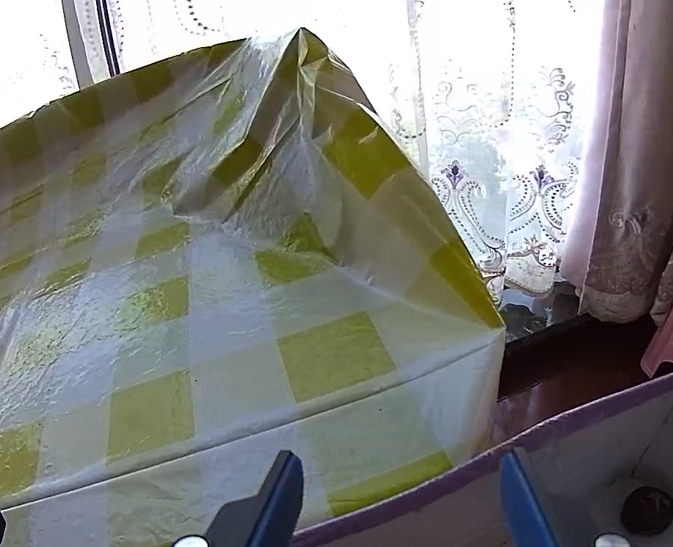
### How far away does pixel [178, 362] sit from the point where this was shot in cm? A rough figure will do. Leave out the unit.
27

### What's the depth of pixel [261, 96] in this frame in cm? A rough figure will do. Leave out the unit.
37

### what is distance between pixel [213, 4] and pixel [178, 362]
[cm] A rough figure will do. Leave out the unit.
59

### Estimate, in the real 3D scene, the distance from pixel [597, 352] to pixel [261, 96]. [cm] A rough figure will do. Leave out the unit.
115

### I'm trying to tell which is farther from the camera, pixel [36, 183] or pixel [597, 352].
pixel [597, 352]

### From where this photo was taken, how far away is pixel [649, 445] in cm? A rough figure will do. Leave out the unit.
23

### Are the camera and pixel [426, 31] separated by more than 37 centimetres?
yes

